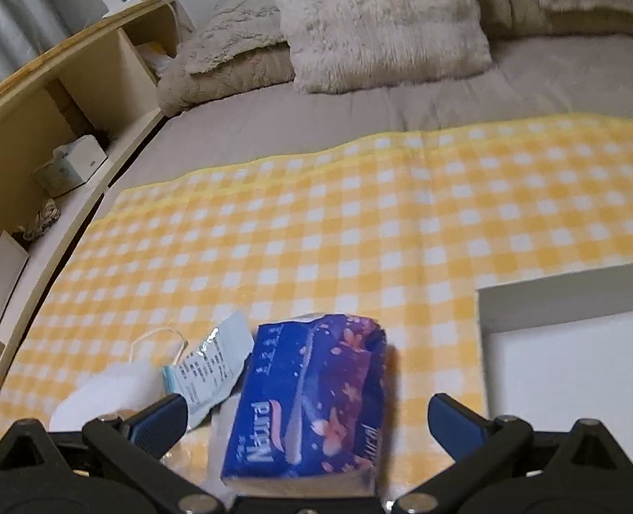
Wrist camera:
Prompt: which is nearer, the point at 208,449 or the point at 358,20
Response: point at 208,449

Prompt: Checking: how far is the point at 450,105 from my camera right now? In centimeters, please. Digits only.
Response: 47.0

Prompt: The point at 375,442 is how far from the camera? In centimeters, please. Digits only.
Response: 19.1

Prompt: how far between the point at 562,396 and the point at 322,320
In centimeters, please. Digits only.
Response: 16.7

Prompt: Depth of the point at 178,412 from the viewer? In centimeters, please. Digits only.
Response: 11.9

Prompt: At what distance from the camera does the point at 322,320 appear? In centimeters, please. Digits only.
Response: 23.8

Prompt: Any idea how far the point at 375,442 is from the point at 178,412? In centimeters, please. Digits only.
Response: 12.1

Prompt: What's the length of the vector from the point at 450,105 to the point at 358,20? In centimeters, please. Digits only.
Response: 21.5

